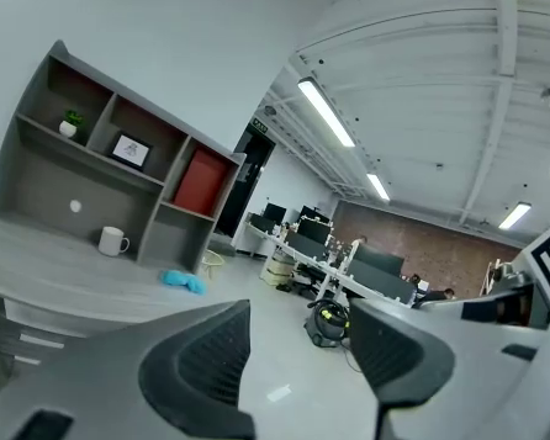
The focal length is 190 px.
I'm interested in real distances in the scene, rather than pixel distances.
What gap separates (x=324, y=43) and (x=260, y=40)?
118.1 centimetres

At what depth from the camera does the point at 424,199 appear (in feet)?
11.401

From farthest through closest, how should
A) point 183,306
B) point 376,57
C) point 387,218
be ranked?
point 387,218 → point 376,57 → point 183,306

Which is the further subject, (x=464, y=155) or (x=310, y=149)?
(x=310, y=149)

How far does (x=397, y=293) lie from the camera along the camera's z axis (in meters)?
1.707

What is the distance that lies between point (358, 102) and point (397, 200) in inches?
129.07

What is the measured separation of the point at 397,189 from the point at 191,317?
483.2cm

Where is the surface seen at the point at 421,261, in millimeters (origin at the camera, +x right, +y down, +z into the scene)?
(3580, 1107, 3720)

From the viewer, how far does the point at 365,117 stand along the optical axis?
2223 millimetres

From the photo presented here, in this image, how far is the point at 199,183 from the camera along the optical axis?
841 millimetres

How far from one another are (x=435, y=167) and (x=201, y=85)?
3.401 metres

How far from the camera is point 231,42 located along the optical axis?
71.4 centimetres

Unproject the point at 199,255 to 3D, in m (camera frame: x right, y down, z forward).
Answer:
(-0.360, 0.169, 0.863)

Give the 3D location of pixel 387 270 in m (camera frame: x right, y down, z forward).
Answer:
(1.313, 0.621, 1.913)

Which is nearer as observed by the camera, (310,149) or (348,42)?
(348,42)

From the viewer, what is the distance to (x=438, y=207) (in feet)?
11.297

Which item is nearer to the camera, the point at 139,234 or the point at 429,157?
the point at 139,234

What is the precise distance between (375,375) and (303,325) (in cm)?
246.2

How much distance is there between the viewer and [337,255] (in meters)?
2.571

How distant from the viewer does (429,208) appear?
3684mm

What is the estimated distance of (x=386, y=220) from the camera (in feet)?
14.913

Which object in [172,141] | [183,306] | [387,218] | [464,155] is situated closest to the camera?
[183,306]

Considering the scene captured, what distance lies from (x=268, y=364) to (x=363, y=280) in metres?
1.429
